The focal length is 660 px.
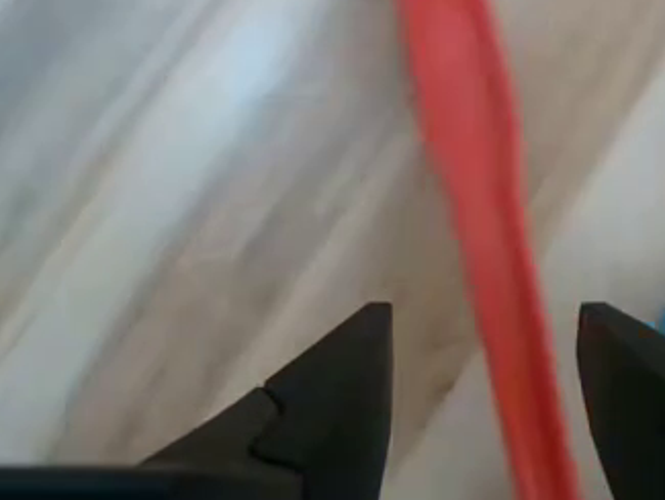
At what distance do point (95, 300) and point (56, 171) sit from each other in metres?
0.03

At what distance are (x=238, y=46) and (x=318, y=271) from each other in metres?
0.06

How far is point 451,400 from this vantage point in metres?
0.15

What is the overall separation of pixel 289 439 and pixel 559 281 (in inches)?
4.04

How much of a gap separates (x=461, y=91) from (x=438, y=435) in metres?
0.08

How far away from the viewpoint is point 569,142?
0.15 metres

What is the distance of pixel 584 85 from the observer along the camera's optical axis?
14.8cm

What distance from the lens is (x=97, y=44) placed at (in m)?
0.16

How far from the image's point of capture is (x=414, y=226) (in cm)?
15.3

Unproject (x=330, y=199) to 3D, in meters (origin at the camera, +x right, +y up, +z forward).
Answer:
(0.000, 0.012, 0.154)

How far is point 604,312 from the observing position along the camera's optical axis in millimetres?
97

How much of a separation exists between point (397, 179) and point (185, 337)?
0.196 feet

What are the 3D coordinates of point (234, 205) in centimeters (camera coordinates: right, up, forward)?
(-2.2, 1.0, 15.5)

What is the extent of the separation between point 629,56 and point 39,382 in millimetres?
154

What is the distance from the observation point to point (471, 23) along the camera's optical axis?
5.75 inches

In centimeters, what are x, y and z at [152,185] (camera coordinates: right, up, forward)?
(-4.0, 1.5, 15.6)

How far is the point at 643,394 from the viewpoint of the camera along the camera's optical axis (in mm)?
77

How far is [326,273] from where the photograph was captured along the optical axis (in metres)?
0.15
